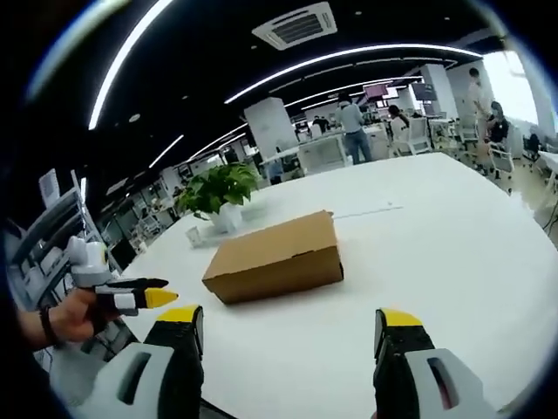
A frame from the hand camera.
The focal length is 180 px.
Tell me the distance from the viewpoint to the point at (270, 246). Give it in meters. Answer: 0.39
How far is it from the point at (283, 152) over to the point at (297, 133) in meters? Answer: 2.24
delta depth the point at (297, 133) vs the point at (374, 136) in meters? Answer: 3.07
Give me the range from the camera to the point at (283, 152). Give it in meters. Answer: 3.99
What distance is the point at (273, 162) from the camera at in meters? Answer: 4.41
